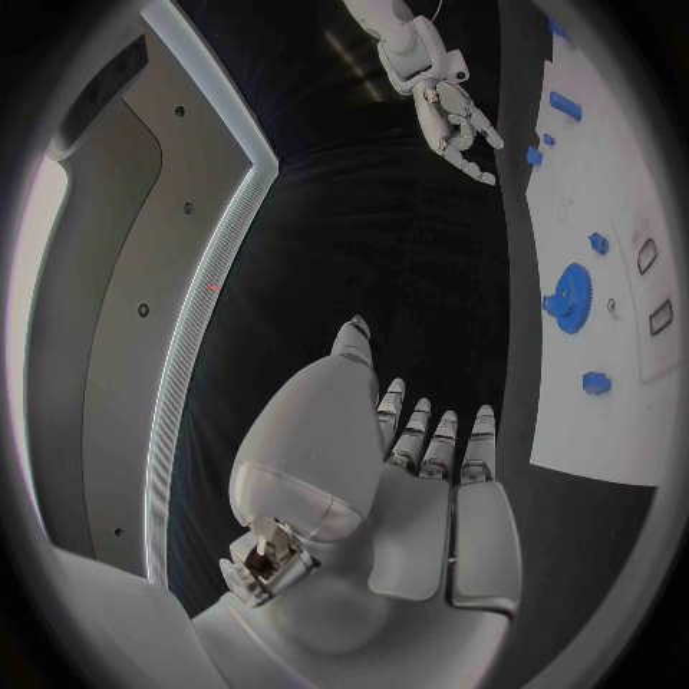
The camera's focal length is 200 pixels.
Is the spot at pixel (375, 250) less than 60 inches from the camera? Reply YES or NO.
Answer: YES
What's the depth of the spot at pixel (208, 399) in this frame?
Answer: 37.8 inches
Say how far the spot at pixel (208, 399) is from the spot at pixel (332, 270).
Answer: 36.4 inches
